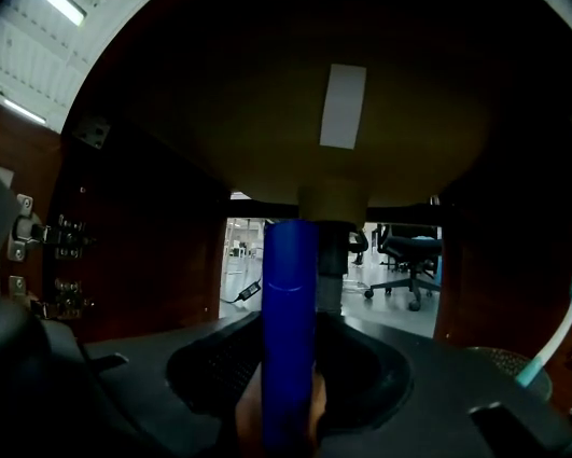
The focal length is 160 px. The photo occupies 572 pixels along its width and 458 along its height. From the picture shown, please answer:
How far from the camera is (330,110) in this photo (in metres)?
0.087

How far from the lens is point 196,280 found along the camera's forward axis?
332 mm

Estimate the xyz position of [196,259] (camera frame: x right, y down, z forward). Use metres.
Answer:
(-0.201, 0.067, 0.338)

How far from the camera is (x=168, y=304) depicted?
25.2cm

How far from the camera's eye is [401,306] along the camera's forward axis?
0.821 m

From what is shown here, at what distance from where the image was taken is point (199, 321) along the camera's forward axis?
0.326m

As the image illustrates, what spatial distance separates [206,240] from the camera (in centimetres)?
36.9

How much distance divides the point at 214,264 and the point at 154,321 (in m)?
0.200

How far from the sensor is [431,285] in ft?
2.821

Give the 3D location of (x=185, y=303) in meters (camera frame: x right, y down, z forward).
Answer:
(-0.211, 0.154, 0.294)

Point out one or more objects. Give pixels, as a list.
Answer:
- upright blue bottle [289,305]
- toothbrush [558,338]
- drain pipe [333,263]

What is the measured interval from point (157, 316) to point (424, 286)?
1393mm

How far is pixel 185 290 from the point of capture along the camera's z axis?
30.0 centimetres
